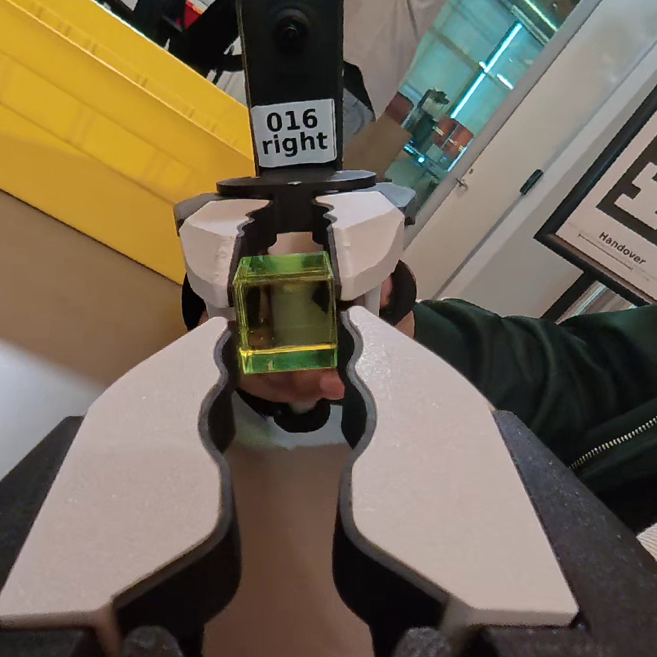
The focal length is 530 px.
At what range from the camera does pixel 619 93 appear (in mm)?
2944

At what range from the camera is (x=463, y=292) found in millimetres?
3229

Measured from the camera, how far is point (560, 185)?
3020mm

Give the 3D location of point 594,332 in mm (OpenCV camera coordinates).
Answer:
(199, 5, 419)

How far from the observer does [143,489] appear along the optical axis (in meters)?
0.076

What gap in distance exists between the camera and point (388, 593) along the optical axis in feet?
0.223

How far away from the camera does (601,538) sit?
0.073 meters

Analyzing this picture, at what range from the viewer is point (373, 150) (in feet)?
14.833

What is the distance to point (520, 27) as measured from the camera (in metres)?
4.999

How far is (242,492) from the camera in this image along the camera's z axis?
242 millimetres

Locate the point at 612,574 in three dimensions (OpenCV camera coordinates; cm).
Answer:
(3.5, 3.1, 6.8)
